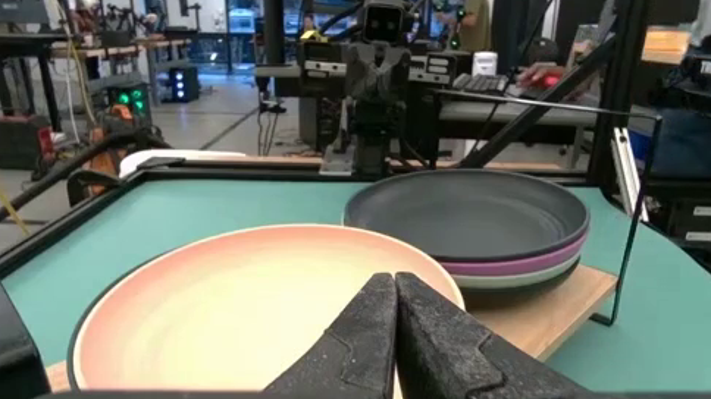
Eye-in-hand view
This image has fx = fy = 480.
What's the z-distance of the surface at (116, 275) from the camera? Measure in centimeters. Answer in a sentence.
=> From where the picture was taken, the surface at (116, 275) is about 47.2 cm away.
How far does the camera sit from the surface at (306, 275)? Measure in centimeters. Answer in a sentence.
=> The surface at (306, 275) sits 31.4 cm from the camera.
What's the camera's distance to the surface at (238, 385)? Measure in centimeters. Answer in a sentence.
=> The surface at (238, 385) sits 23.6 cm from the camera.
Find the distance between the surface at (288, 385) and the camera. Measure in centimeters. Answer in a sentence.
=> The surface at (288, 385) appears at a camera distance of 6.0 cm.
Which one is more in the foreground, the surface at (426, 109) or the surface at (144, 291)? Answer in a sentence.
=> Between the surface at (426, 109) and the surface at (144, 291), the one more in the foreground is the surface at (144, 291).
